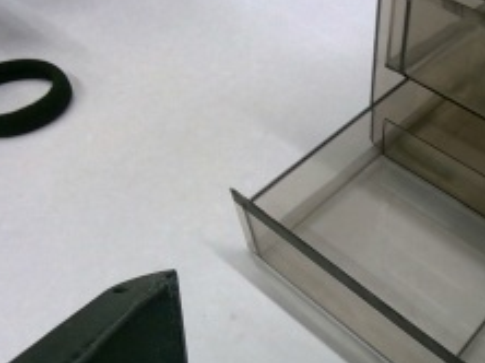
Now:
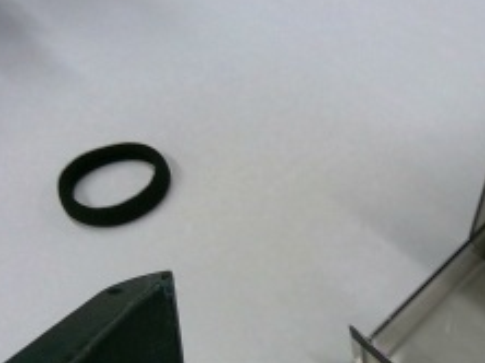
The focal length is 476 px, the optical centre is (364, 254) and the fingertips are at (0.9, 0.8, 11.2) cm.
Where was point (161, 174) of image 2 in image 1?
[62, 90]
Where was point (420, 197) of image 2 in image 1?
[326, 108]
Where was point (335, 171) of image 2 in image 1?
[242, 86]
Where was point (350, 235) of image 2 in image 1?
[254, 140]
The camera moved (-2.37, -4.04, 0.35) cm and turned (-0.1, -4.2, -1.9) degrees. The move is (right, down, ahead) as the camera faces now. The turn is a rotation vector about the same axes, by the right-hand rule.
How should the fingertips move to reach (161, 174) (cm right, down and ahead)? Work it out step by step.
In image 1: (62, 90)
Lens distortion: small
Corrected for the turn = (62, 90) rotated by (0.1, 4.2, 1.9) degrees = (114, 87)
Parallax in y = 87 - 174 = -87 px
Pixels from centre = 87 - 254 = -167 px
Depth = (focal length · move down - pixels from centre · move ahead) / parallax = (476 · (-4.04) - (-167) · 0.35) / (-87) = (-1923.04 - (-58.45)) / (-87) = -1864.59 / (-87) = 21.4 cm
Right of the camera = (x - centre x) · depth / focal length = (161 - 364) · 21.4 / 476 = -9.1 cm
Down from the camera = (y - centre y) · depth / focal length = (174 - 254) · 21.4 / 476 = -3.6 cm
From the fingertips = (right, down, depth) - fingertips = (-9.1, -3.6, 21.4) - (0.9, 0.8, 11.2) = (-10.0, -4.4, 10.2) cm
Between the fingers? no
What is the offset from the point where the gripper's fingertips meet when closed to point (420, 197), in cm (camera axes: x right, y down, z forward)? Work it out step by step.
In image 1: (326, 108)
Lens distortion: small
Corrected for the turn = (326, 108) rotated by (0.1, 4.2, 1.9) degrees = (366, 107)
Parallax in y = 107 - 197 = -90 px
Pixels from centre = 107 - 254 = -147 px
Depth = (focal length · move down - pixels from centre · move ahead) / parallax = (476 · (-4.04) - (-147) · 0.35) / (-90) = (-1923.04 - (-51.45)) / (-90) = -1871.59 / (-90) = 20.8 cm
Right of the camera = (x - centre x) · depth / focal length = (420 - 364) · 20.8 / 476 = 2.4 cm
Down from the camera = (y - centre y) · depth / focal length = (197 - 254) · 20.8 / 476 = -2.5 cm
From the fingertips = (right, down, depth) - fingertips = (2.4, -2.5, 20.8) - (0.9, 0.8, 11.2) = (1.5, -3.3, 9.6) cm
Between the fingers? no
